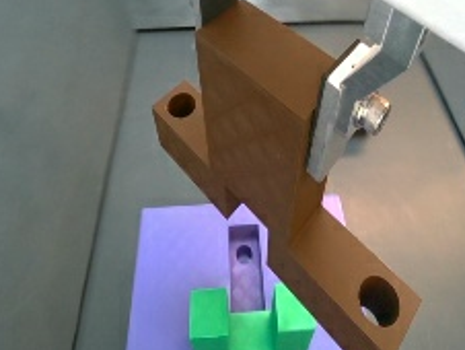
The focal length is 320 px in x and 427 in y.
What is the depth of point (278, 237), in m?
0.182
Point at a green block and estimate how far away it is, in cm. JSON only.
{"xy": [210, 307], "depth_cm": 26.1}
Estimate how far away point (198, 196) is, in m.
0.447
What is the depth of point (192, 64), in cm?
58.6
